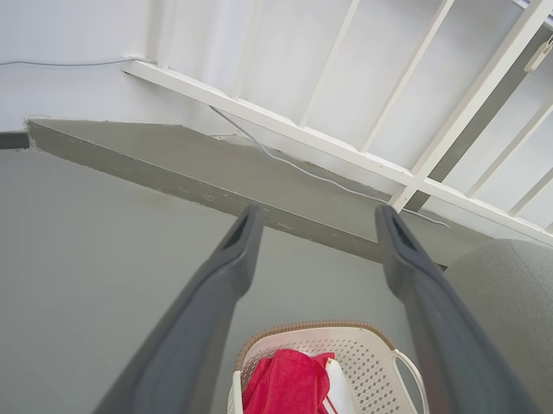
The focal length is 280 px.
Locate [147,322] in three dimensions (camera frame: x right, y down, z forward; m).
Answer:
(-0.223, 0.201, 0.516)

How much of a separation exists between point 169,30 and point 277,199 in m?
0.481

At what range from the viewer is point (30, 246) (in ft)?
1.798

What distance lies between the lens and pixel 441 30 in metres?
0.770

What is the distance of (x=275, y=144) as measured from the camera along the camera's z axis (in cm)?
103.0

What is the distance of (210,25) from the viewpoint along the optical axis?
74.2cm

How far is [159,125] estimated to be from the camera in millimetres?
868

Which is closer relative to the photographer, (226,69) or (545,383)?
(545,383)

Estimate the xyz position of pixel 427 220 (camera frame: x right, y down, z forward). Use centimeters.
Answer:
(57.2, 5.2, 101.5)

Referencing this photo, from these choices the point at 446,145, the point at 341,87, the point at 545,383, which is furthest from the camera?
the point at 341,87

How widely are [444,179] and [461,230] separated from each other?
0.240m

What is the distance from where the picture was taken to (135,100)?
0.783 m

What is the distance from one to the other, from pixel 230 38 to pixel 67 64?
399 mm

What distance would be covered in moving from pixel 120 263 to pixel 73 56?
46.8cm

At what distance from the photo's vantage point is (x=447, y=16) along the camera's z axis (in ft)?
2.447

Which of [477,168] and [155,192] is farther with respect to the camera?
[477,168]

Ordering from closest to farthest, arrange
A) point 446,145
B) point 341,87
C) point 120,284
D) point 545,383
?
1. point 545,383
2. point 120,284
3. point 446,145
4. point 341,87

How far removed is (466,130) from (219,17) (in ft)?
2.738

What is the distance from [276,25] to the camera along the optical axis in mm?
821

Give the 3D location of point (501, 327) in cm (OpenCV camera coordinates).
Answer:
(41.1, 22.4, 47.0)

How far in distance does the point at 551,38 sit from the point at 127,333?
3.803 ft

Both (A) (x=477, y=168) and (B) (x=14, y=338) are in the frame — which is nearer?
(B) (x=14, y=338)

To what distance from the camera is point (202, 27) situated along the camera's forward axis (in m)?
0.736
